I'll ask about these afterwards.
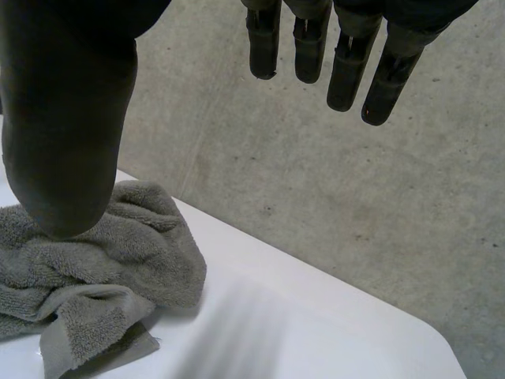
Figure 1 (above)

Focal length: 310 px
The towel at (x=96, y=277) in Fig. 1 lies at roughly 33.2 cm from the camera.
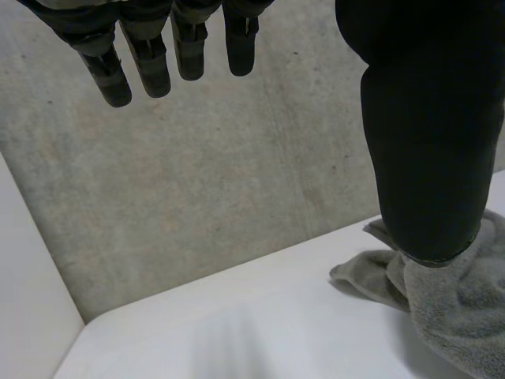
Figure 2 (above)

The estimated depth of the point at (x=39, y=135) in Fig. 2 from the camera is 62.6 cm.
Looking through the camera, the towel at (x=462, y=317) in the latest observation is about 32.0 cm away.
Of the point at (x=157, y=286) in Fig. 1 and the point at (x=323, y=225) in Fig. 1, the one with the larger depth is the point at (x=323, y=225) in Fig. 1.
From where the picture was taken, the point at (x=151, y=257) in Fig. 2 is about 71.3 cm away.
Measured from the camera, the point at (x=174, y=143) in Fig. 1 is 73.5 cm away.
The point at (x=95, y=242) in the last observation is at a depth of 68.7 cm.
